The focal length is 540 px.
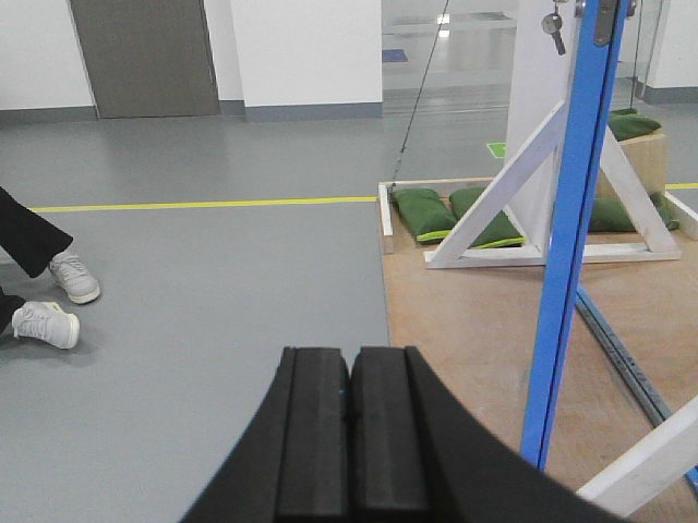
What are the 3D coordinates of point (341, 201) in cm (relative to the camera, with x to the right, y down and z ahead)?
(-2.6, -20.1, 249.1)

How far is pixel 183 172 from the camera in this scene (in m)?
2.961

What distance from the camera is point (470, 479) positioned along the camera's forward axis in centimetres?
7.2

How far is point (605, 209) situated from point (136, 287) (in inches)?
69.03

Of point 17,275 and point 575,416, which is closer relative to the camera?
point 575,416

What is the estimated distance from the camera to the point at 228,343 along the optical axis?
5.218 ft

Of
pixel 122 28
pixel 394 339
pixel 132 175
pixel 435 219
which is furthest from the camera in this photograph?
pixel 122 28

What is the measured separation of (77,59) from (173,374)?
328.7cm

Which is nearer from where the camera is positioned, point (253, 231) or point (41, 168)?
point (253, 231)

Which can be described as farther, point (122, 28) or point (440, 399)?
point (122, 28)

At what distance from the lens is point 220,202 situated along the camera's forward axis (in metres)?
2.562

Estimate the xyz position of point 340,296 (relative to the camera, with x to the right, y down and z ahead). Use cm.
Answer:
(-2.2, 17.5, 177.9)

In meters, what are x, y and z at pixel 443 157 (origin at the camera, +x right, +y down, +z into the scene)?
(0.531, -0.482, 2.976)

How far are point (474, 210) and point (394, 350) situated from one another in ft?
5.607

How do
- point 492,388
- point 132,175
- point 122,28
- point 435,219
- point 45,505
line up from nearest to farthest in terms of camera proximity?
point 45,505 < point 492,388 < point 435,219 < point 132,175 < point 122,28

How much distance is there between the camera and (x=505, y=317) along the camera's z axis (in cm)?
160.6

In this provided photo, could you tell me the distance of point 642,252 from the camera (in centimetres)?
184.7

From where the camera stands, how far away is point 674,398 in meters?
1.287

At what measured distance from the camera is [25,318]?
156.2cm

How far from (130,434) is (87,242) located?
3.923ft

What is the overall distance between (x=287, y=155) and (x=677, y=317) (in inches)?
85.28

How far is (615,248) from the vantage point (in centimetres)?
187.8

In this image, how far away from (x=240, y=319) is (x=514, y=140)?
4.112 ft
